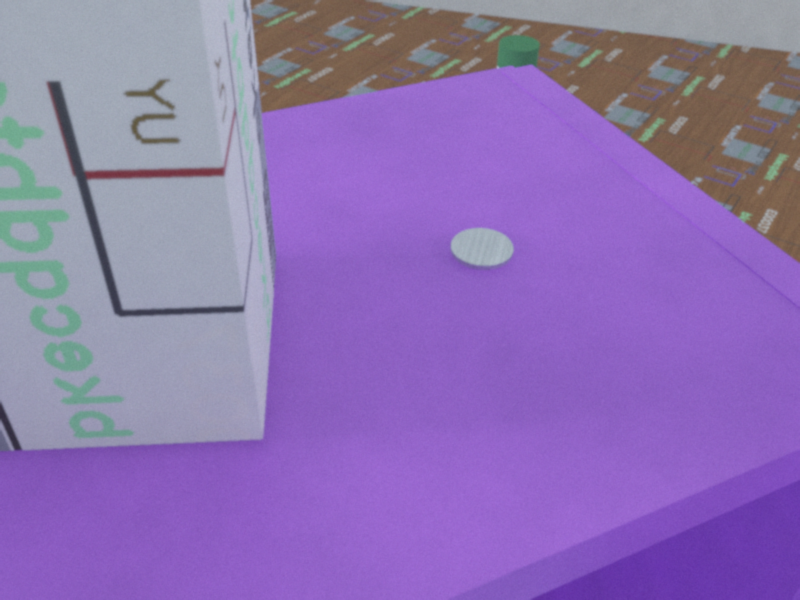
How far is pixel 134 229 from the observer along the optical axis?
0.149m

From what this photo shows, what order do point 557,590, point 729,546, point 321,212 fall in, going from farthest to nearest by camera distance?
point 557,590, point 729,546, point 321,212

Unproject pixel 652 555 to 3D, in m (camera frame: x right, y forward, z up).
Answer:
(0.104, 0.334, -0.105)

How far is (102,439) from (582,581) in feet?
0.944

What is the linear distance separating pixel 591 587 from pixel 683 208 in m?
0.212

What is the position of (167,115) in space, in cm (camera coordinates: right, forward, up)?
(-3.9, 13.5, 3.1)

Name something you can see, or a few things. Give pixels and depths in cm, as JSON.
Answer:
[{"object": "coin", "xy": [482, 249], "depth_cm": 24.4}]

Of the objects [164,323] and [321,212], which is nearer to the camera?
[164,323]

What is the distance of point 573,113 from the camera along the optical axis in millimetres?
316

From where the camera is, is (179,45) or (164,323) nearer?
(179,45)

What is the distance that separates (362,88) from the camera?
2446 mm

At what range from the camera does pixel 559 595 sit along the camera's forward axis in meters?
0.430

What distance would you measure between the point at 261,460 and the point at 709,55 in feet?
9.272

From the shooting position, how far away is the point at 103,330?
16.4cm

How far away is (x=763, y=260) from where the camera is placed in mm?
245

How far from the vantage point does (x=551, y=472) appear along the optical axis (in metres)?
0.184

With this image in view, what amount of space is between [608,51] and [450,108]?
101.09 inches

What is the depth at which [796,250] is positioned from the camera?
1.850 m
